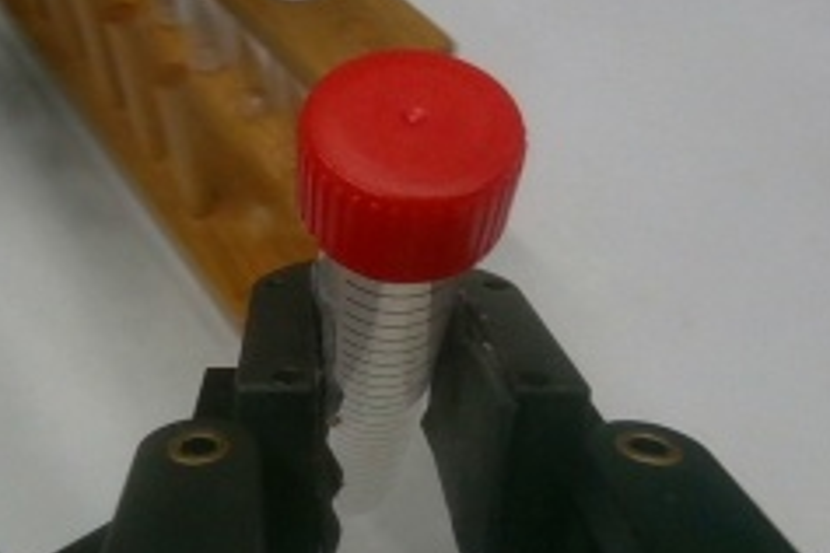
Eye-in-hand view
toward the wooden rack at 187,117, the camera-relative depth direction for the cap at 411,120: farther
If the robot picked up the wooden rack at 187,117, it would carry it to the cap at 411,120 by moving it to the right in the frame.
